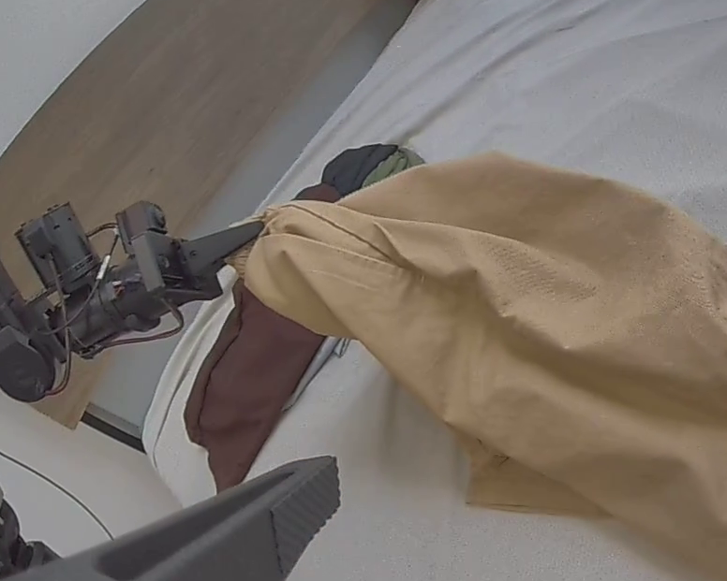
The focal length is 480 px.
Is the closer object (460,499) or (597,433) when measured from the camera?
(597,433)

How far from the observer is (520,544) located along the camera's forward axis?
30.5cm

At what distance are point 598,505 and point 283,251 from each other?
289mm

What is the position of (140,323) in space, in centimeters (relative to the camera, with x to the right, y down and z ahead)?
(-19.8, 3.1, 44.6)

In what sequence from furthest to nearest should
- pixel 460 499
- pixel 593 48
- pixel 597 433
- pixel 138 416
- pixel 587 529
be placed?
pixel 138 416
pixel 593 48
pixel 460 499
pixel 587 529
pixel 597 433

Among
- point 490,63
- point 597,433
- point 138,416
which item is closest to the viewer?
point 597,433

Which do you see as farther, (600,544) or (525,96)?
(525,96)

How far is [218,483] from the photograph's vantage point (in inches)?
24.80

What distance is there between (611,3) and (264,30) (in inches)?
32.87

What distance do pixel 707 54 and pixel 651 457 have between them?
42.0 cm

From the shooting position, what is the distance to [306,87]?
1.204 meters

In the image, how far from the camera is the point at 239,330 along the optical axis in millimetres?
733

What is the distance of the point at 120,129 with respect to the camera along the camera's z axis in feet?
3.238

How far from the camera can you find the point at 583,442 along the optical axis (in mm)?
251

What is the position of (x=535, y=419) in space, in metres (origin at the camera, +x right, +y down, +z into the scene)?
(0.098, 0.080, 0.277)

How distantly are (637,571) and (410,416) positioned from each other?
0.244m

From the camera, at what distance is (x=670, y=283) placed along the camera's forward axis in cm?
22.5

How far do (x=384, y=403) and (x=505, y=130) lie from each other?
35.7 cm

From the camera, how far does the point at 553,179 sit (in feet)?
1.034

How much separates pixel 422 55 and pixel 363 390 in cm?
74.6

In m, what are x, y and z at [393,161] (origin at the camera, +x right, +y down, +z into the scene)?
(0.038, -0.181, 0.684)

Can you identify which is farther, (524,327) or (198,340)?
(198,340)

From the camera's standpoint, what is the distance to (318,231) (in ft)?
1.284
